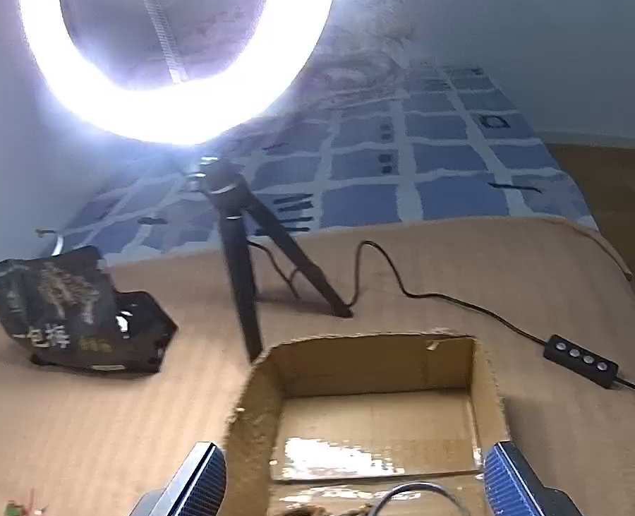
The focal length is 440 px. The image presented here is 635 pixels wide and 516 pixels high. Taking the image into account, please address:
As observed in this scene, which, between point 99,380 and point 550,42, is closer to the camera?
point 99,380

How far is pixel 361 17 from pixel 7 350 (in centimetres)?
94.1

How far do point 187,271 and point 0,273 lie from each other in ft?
0.82

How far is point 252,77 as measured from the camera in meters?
0.26

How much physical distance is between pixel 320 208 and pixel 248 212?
0.974ft

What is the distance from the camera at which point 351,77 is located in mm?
1014

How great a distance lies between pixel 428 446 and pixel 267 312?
0.765ft

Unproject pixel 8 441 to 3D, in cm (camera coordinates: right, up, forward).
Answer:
(-36.6, -18.9, 37.7)

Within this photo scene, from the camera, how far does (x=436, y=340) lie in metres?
0.30

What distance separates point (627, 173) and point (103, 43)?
159.0cm

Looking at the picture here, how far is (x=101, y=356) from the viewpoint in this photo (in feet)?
1.36

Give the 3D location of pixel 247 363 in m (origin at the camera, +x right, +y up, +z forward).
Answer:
(-0.069, -0.100, 0.407)

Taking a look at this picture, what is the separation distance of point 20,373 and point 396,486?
498mm

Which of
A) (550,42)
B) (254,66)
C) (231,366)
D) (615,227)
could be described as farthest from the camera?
(550,42)

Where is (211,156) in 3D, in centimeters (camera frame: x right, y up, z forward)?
(-8.3, 8.1, 33.0)

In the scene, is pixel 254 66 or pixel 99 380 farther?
pixel 99 380

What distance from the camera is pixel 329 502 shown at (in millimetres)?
269

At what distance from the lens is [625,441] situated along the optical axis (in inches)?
9.88

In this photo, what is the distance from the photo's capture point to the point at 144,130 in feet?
1.03

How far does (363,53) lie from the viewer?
0.96m

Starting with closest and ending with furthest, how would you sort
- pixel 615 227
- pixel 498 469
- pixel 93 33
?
pixel 498 469 → pixel 93 33 → pixel 615 227

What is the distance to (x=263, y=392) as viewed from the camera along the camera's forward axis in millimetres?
318

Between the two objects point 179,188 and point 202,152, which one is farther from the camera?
point 179,188
